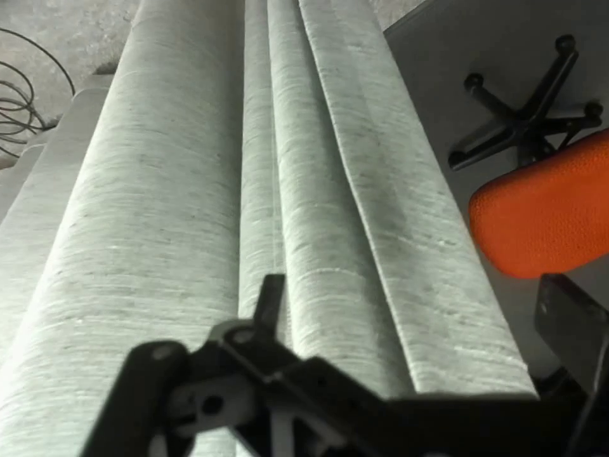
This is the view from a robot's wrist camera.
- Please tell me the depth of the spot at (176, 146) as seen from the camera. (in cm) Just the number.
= 49.3
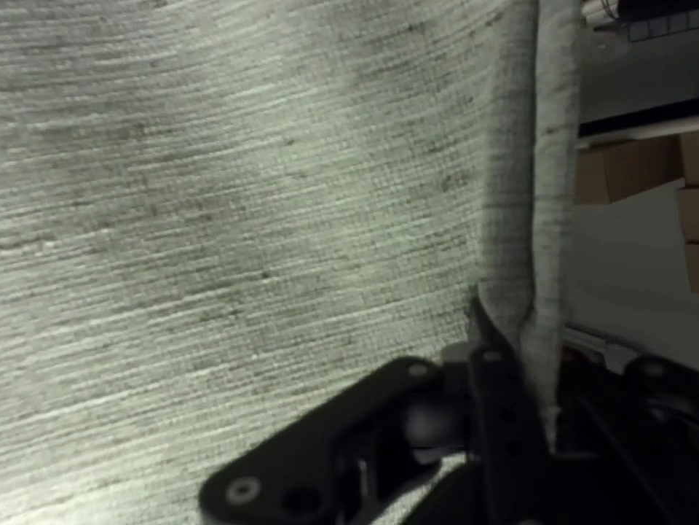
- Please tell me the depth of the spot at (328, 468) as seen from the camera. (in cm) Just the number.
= 9.2
